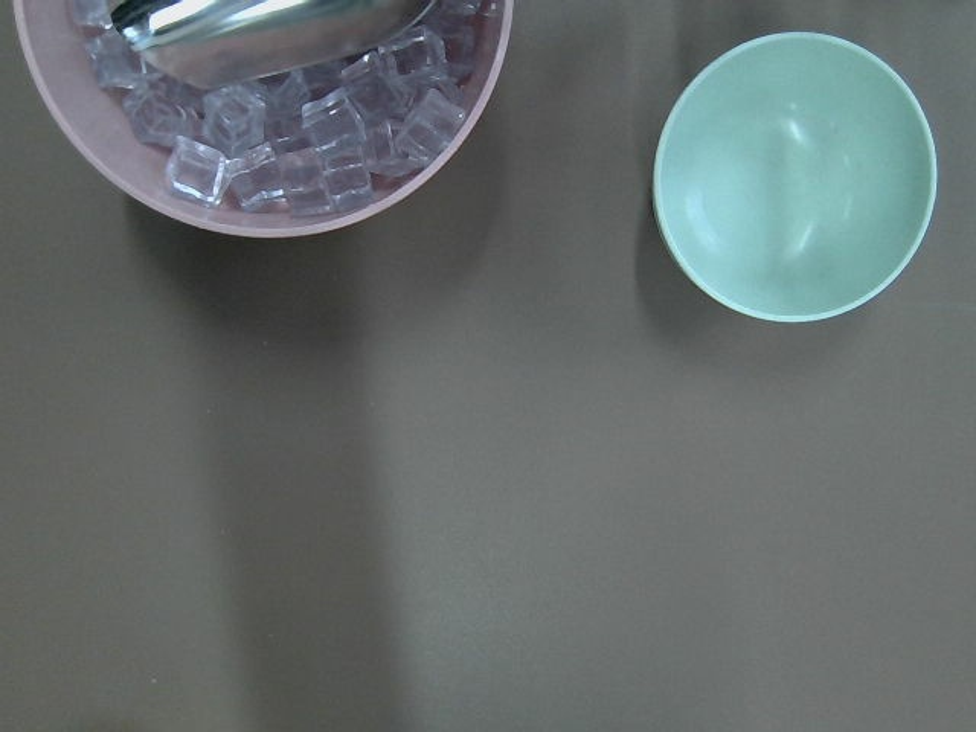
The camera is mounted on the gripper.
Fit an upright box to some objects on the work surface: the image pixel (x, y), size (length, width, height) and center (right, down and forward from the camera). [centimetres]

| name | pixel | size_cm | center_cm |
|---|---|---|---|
| mint green bowl | [795, 176] | [13.2, 12.6, 5.3] | [14.8, -9.1, 35.9] |

